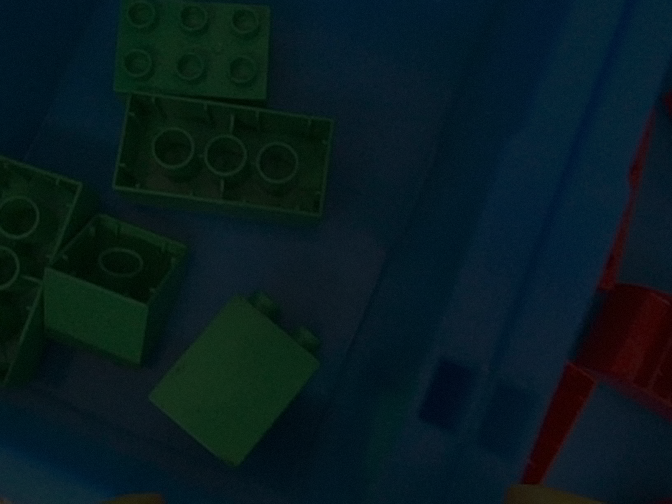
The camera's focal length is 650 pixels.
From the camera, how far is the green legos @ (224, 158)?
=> 205 mm
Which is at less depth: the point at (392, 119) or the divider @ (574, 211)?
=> The divider @ (574, 211)
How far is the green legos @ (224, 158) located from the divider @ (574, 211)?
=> 123 mm
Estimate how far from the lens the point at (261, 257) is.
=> 214 mm
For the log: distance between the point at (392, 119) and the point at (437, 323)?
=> 131 mm
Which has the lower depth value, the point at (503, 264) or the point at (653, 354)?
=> The point at (503, 264)
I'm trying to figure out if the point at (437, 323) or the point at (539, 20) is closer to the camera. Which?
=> The point at (437, 323)
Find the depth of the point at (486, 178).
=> 120 mm
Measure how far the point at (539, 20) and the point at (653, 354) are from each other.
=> 114 mm
